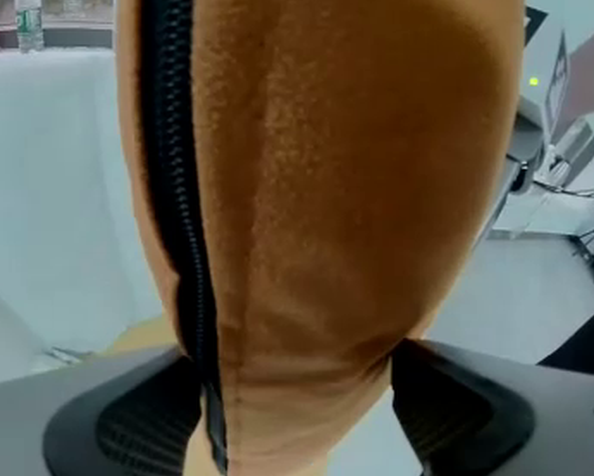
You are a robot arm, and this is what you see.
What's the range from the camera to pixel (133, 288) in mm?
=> 333 mm.
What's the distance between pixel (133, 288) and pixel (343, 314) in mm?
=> 368 mm.
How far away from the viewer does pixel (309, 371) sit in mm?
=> 72 mm.
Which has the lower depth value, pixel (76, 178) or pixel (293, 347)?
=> Pixel (293, 347).
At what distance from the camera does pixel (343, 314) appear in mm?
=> 62 mm.
